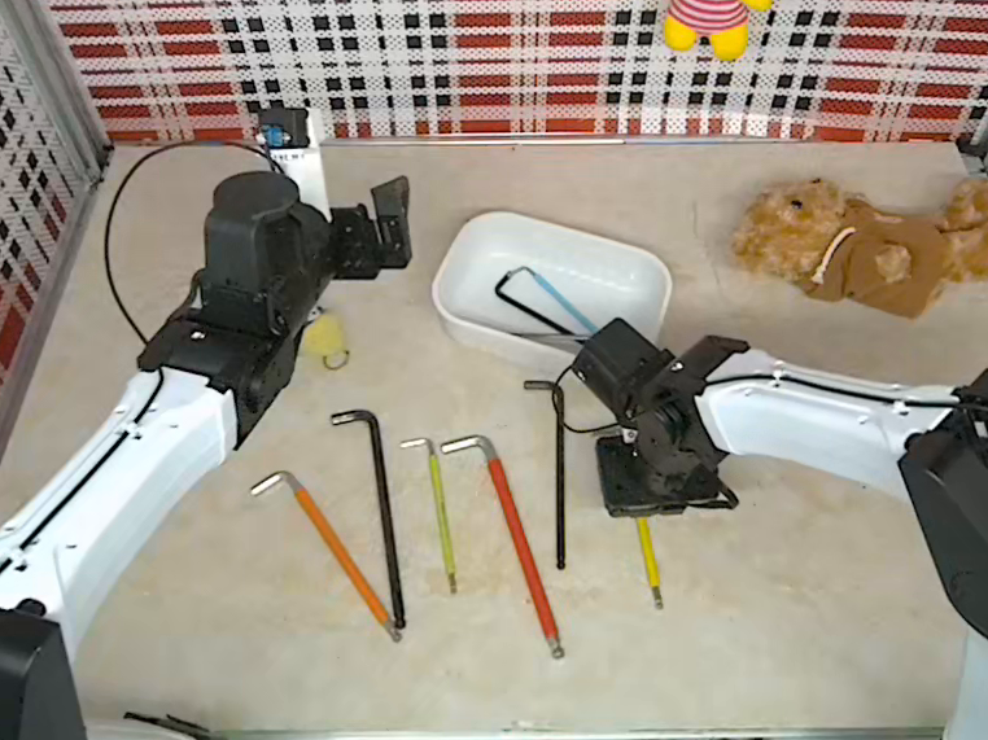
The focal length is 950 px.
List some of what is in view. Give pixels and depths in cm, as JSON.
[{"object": "red handled hex key", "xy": [516, 525], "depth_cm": 91.2}, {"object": "orange handled hex key", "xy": [323, 526], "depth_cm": 91.5}, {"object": "green handled hex key", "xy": [407, 442], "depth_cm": 97.0}, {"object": "long black hex key", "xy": [394, 585], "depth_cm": 87.5}, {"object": "small grey yellow plush toy", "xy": [326, 338], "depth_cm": 102.6}]
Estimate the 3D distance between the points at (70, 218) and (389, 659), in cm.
73.0
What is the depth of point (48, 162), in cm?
119.4
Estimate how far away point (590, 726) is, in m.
0.812
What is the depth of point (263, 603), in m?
0.875
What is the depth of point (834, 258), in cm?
102.4
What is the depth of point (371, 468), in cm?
94.9
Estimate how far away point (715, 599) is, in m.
0.874
